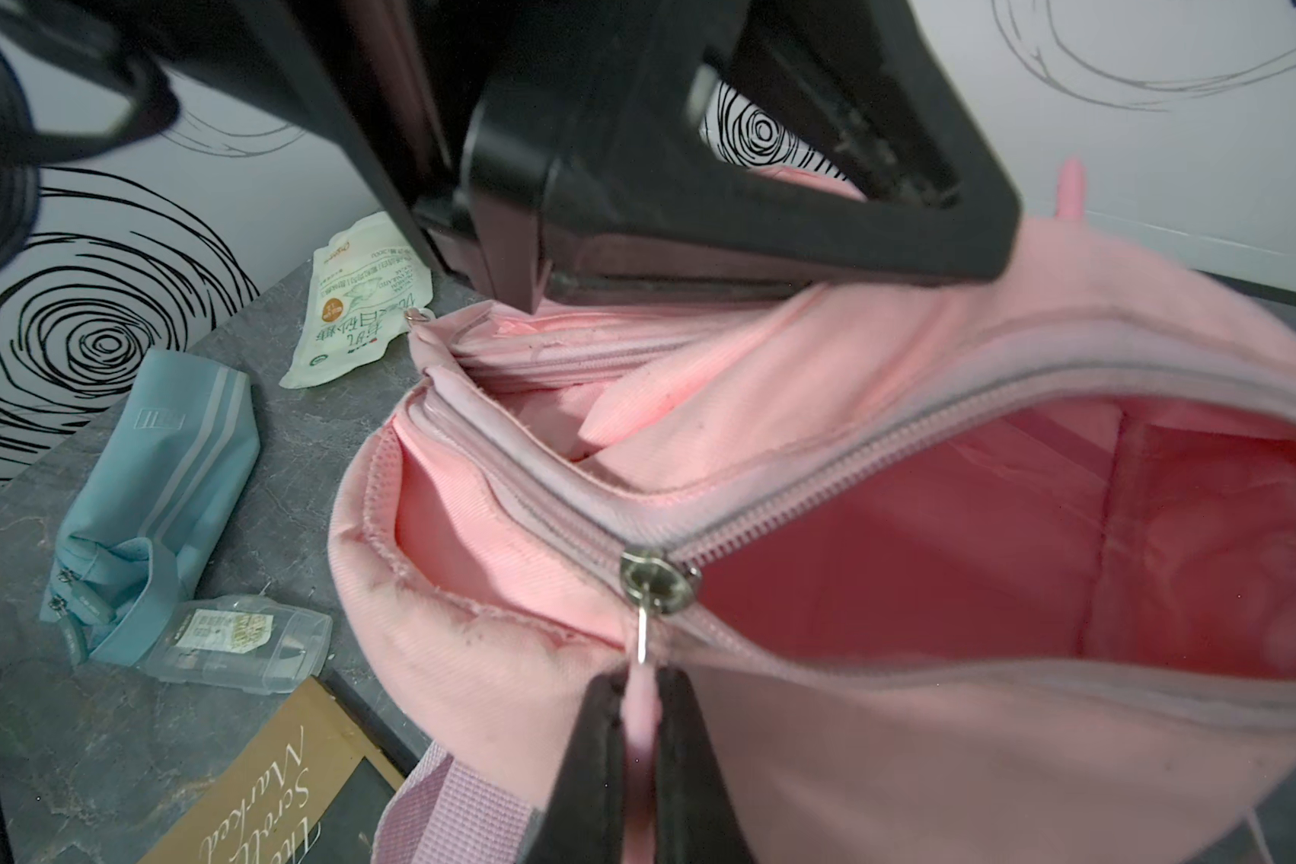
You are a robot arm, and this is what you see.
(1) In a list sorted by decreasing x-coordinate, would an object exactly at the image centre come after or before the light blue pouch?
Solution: before
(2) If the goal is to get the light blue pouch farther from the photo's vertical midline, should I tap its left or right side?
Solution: right
